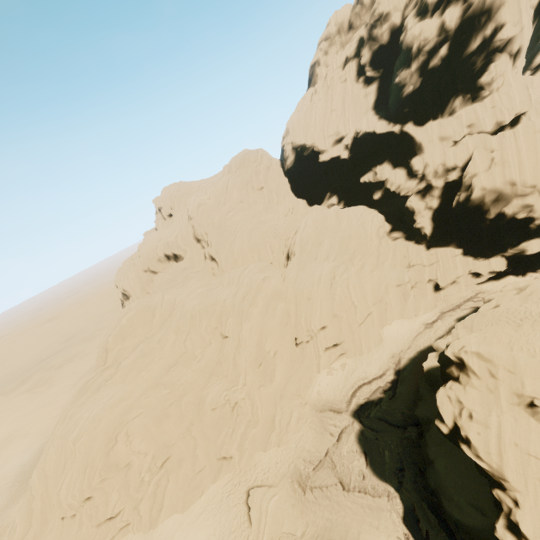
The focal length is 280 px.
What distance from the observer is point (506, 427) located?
1276cm

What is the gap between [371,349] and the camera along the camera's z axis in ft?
108

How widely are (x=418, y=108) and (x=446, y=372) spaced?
107 ft

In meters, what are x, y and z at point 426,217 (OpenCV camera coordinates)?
(19.83, -6.64, 35.09)

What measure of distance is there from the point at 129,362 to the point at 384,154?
42.3 metres

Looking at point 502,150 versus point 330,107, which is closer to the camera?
point 502,150

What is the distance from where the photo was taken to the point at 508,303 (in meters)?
22.6

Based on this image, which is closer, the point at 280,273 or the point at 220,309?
the point at 220,309

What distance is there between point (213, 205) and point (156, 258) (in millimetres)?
13666

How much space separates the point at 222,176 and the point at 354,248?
31.8 m

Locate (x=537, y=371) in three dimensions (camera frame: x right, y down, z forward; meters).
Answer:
(12.46, 4.69, 12.84)

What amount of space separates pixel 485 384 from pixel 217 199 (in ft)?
147

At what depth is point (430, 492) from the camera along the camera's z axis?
1918 cm

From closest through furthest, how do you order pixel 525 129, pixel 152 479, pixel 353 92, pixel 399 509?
pixel 399 509, pixel 152 479, pixel 525 129, pixel 353 92

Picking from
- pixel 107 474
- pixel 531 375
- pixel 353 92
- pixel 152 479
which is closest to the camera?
pixel 531 375

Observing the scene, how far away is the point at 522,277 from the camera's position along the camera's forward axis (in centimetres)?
3390

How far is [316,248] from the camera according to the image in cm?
3900

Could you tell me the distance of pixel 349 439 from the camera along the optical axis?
24741 millimetres

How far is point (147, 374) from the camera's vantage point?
28582mm

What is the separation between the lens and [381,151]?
40.2 meters

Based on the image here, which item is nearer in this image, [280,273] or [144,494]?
[144,494]

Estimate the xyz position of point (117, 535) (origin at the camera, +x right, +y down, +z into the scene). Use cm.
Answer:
(-1327, 2301, 2379)

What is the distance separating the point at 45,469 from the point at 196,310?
63.5ft
